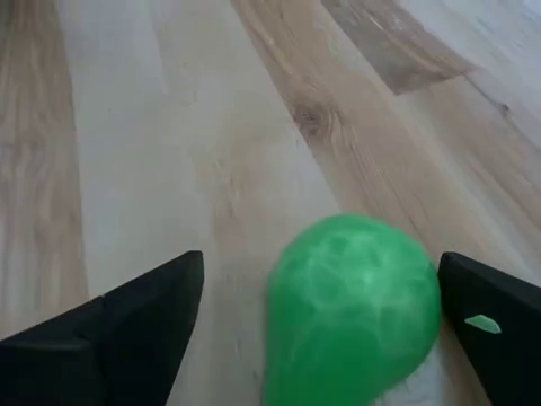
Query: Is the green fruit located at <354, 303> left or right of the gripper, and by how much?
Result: Right: 5 mm.
